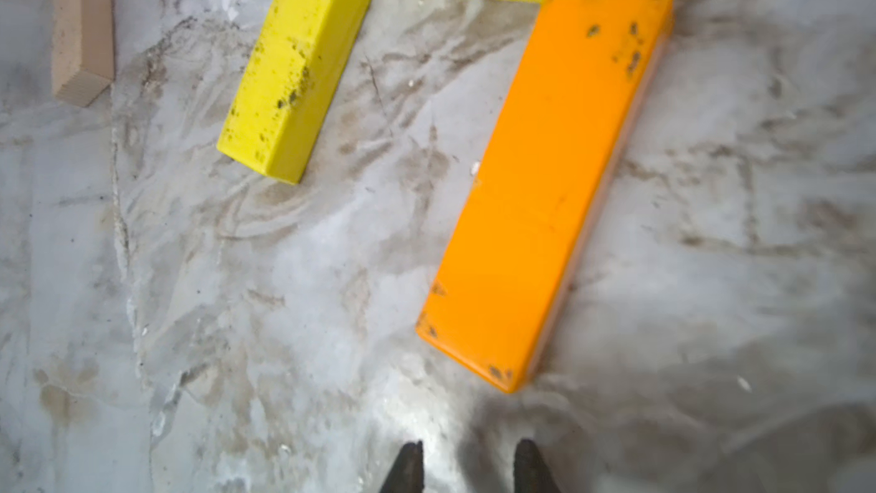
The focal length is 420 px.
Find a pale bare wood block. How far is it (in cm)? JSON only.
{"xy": [82, 20], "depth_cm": 21.2}
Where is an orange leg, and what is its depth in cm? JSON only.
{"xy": [546, 184], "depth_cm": 9.2}
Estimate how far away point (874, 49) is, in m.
0.082
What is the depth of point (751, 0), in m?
0.093
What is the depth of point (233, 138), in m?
0.141
